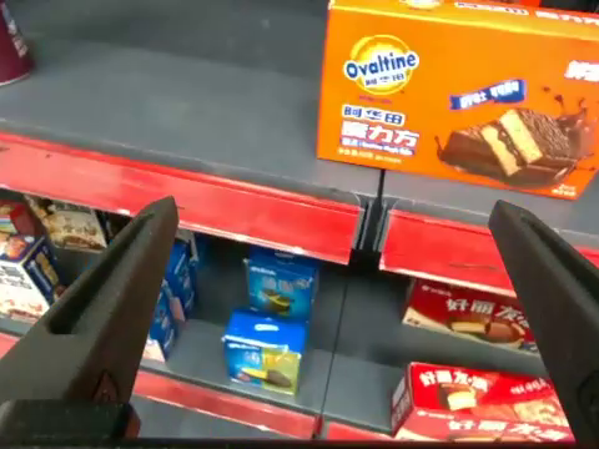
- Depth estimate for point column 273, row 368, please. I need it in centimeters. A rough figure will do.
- I'd say 46 centimeters.
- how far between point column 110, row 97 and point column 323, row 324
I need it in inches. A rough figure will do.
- Around 16 inches.
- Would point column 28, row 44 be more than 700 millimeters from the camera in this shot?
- No.
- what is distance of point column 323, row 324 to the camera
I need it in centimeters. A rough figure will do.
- Somewhere near 57 centimeters.
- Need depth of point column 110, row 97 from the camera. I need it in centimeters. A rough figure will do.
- Approximately 28 centimeters.
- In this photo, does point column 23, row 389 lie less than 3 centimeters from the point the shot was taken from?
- No.
